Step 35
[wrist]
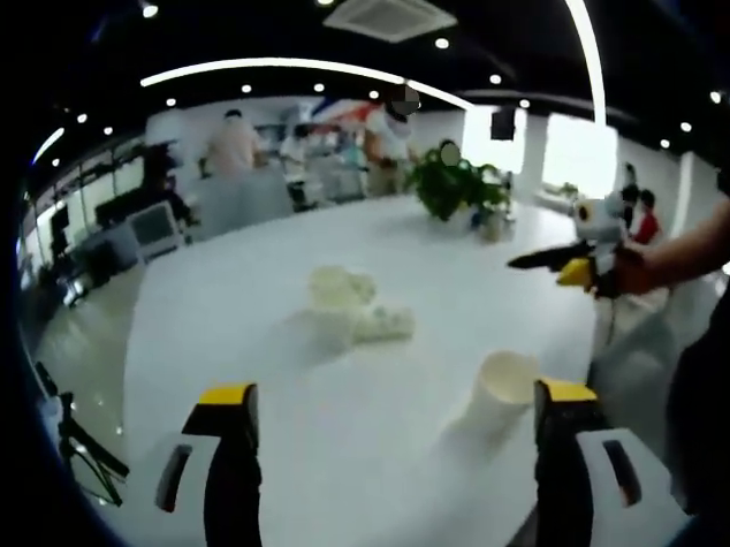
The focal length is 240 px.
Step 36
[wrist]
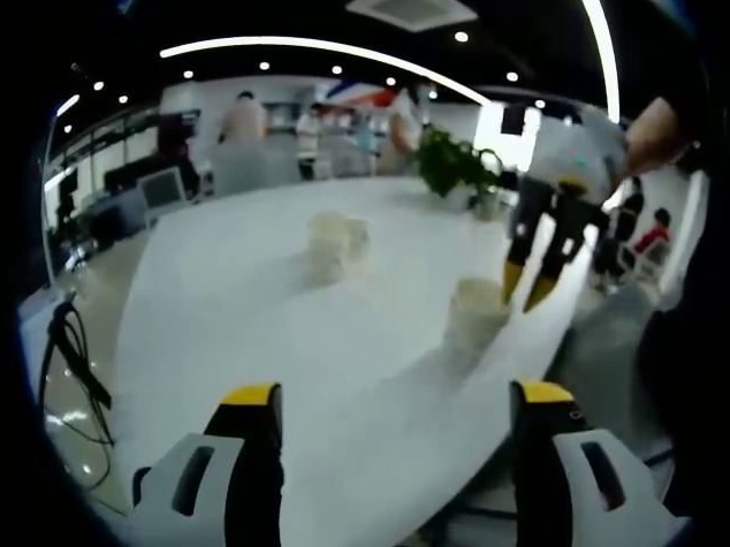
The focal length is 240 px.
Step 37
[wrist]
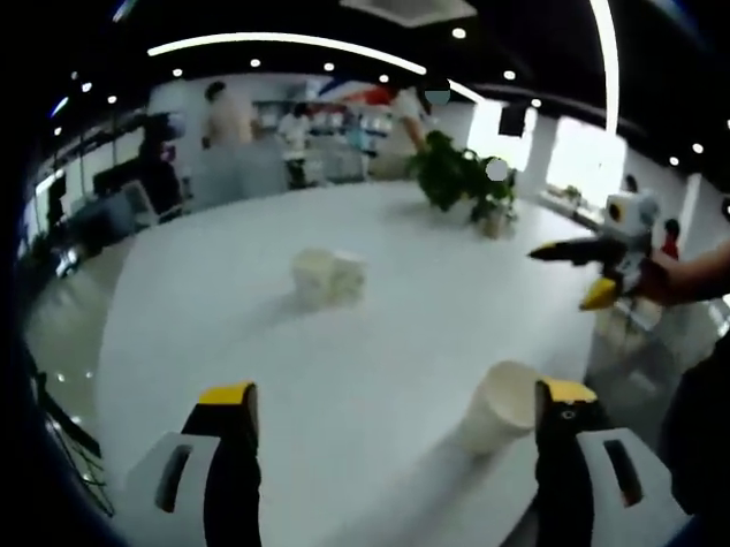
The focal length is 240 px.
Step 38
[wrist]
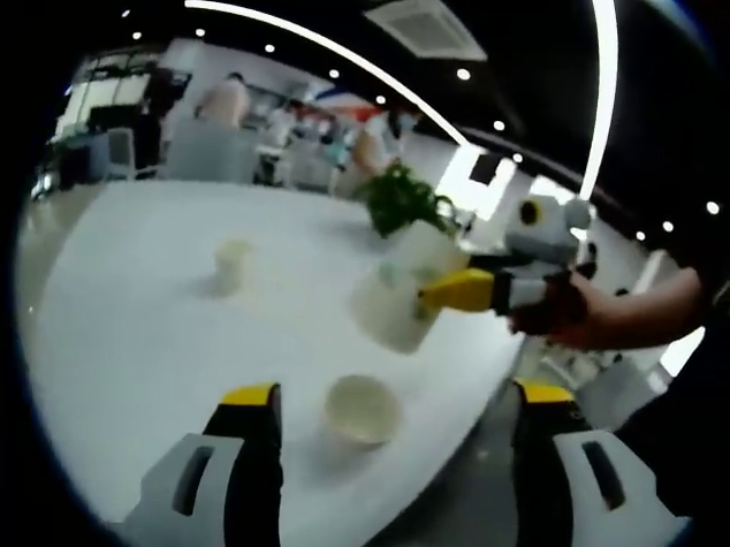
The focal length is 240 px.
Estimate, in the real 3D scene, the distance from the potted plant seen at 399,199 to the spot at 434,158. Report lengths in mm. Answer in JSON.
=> {"result_mm": 5750}
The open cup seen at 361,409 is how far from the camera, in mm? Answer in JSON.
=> {"result_mm": 186}
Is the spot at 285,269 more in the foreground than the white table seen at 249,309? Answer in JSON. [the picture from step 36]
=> {"result": false}
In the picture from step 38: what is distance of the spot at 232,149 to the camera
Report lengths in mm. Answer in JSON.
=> {"result_mm": 896}
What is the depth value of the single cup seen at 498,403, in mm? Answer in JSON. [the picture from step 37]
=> {"result_mm": 153}
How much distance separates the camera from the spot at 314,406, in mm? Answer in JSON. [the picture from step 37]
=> {"result_mm": 251}
